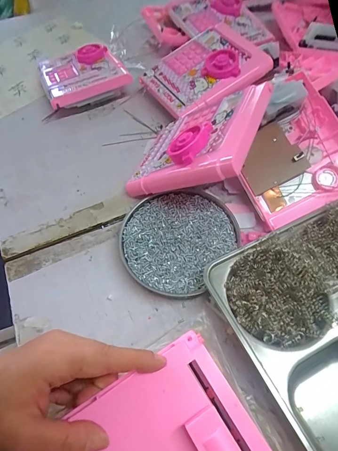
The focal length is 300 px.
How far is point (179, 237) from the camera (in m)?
0.35
